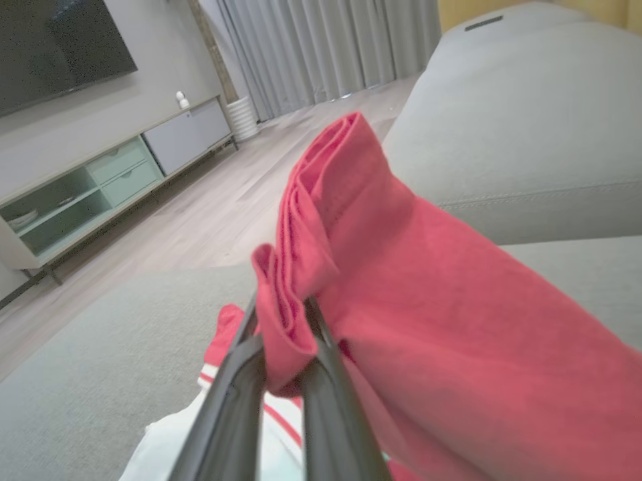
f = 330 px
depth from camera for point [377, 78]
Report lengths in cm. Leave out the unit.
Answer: 343.3
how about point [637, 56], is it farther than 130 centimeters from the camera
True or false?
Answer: False
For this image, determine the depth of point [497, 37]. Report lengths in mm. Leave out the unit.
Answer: 1199
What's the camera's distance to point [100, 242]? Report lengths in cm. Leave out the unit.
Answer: 205.0
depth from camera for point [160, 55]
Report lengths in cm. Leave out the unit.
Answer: 275.8
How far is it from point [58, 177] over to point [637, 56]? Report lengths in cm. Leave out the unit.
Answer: 228.7
